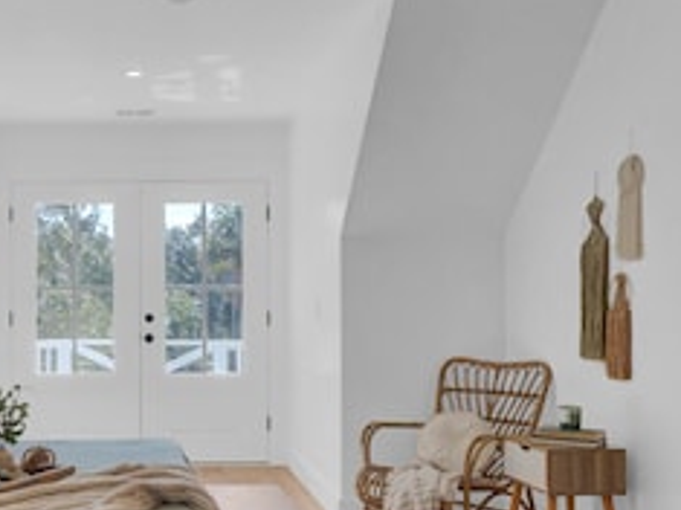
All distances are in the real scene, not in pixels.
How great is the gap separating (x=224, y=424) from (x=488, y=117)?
3088 millimetres

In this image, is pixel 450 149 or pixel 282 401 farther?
pixel 282 401

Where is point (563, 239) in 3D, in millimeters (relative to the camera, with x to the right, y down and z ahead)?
(940, -55, 4892)

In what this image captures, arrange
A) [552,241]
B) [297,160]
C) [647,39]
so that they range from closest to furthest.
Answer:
[647,39] → [552,241] → [297,160]

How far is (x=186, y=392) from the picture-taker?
7.03 meters

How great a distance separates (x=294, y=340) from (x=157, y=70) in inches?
84.6

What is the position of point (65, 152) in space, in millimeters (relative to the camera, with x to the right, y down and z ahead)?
(-1830, -693, 6921)

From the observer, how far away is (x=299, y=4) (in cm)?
462

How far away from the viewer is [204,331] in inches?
279

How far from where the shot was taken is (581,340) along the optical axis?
4.60 metres

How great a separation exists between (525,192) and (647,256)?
1.20 meters

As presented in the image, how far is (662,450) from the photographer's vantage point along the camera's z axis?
399 centimetres

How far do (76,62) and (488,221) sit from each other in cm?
220

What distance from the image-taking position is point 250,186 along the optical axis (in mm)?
7163

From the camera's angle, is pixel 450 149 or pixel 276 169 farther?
pixel 276 169

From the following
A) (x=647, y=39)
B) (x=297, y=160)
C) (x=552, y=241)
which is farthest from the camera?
(x=297, y=160)

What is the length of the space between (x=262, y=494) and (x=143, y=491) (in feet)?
11.2

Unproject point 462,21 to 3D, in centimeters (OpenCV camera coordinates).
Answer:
(47, -94, 459)

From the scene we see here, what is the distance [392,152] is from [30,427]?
3381 mm

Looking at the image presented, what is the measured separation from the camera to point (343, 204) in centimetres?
534

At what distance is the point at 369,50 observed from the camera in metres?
4.80

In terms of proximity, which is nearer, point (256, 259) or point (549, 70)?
point (549, 70)

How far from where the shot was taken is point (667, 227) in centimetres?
403
